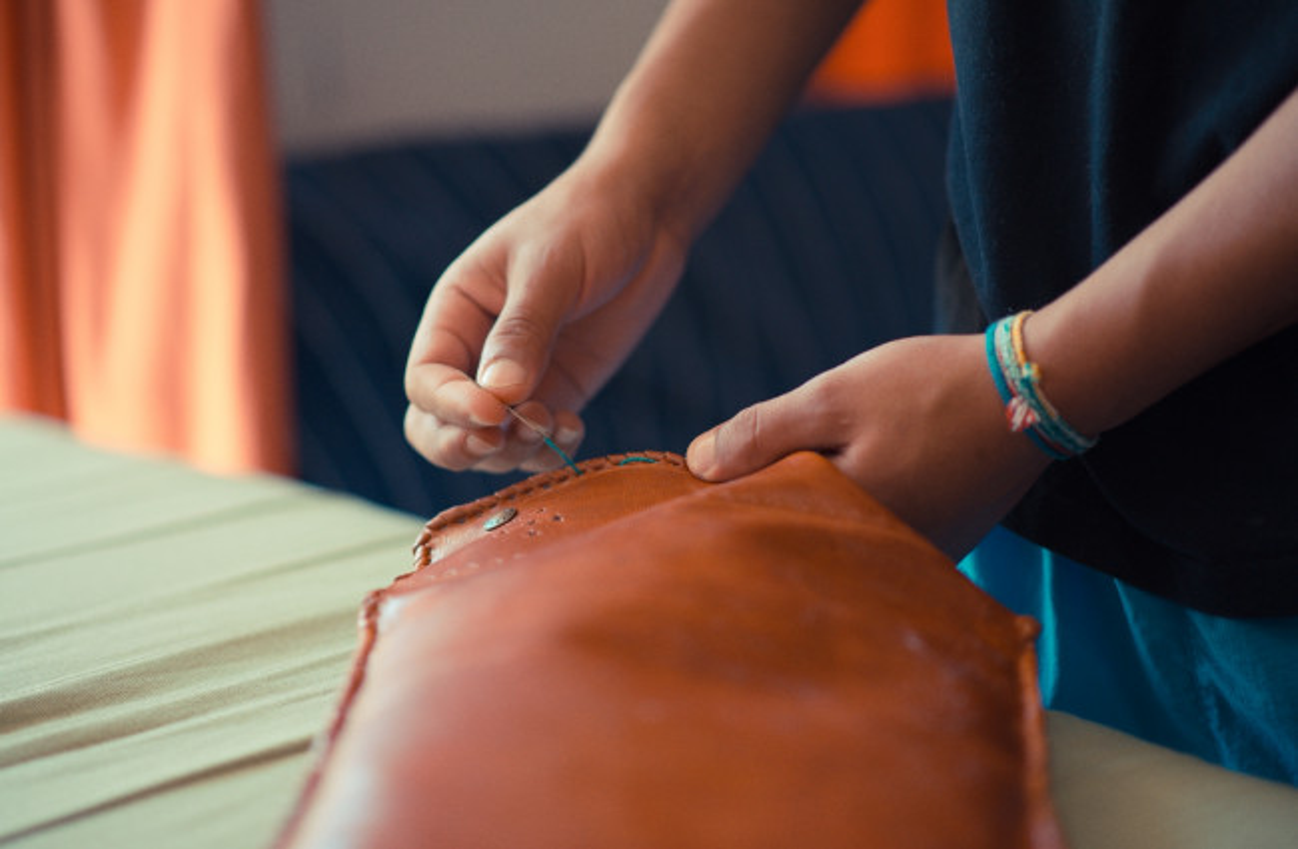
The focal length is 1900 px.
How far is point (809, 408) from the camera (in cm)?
73.7
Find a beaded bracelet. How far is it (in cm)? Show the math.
Pixel: (1029, 392)
Edge pixels: (993, 324), (1065, 458)
Apparent span = sqrt((1065 - 993)**2 + (458 - 324)**2) = 152 px
Physical span ~ 5.8 cm
Depth = focal length * physical span / apparent span = 1900 * 5.8 / 152 = 72.5 cm
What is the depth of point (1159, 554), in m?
0.810
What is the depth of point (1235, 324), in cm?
70.5
